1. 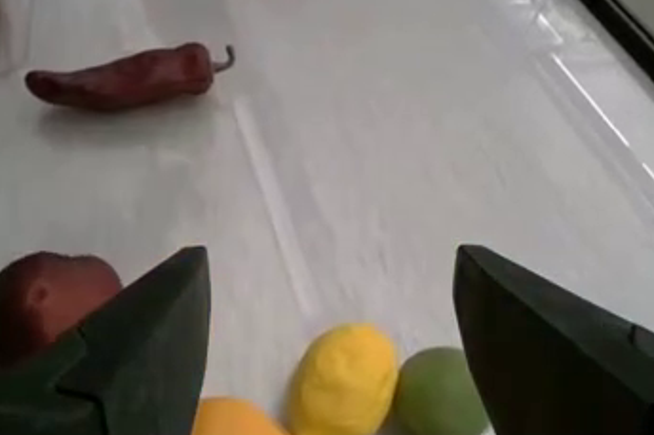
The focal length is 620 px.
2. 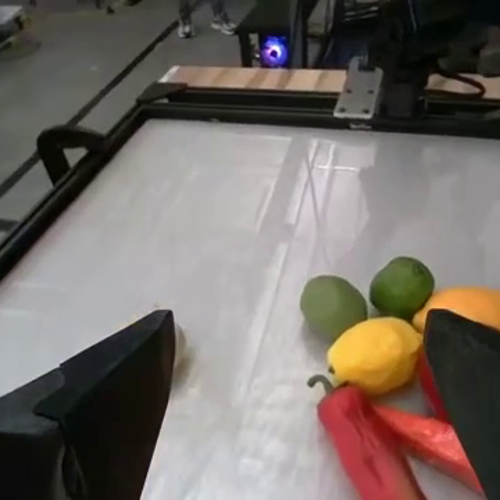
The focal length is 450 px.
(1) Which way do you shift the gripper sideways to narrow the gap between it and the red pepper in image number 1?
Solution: left
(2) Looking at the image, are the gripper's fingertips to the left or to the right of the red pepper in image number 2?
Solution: left
